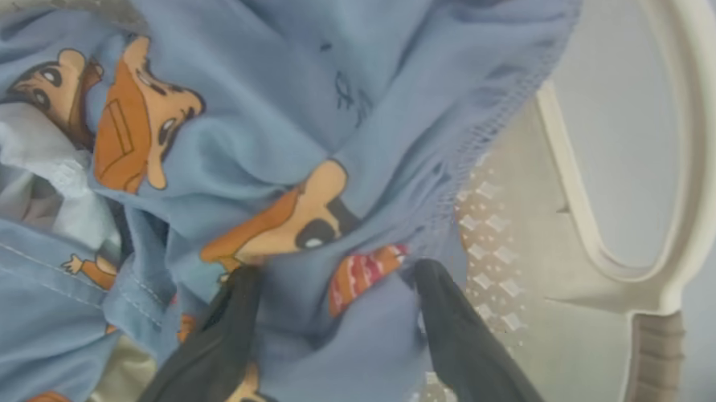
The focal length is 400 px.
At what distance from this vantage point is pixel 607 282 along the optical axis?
4.15 inches

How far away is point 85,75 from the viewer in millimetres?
136

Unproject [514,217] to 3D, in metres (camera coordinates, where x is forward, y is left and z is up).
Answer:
(0.118, -0.046, -0.005)

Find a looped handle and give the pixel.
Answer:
(704, 123)

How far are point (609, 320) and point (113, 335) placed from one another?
0.556 ft

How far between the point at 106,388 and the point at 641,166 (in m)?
0.37

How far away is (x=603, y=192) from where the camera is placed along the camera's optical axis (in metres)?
0.30

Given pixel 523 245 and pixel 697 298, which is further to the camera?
pixel 697 298

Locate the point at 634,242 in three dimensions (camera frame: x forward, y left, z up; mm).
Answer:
(305, -211, -32)

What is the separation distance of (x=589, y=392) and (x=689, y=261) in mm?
50

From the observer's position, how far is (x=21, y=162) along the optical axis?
0.14 metres

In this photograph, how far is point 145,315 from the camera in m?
0.15

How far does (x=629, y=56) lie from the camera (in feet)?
1.01

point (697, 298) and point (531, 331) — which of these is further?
point (697, 298)

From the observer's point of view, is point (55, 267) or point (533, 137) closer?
point (533, 137)

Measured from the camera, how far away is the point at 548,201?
0.11m

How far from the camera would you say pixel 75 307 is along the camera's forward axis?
14.5 centimetres
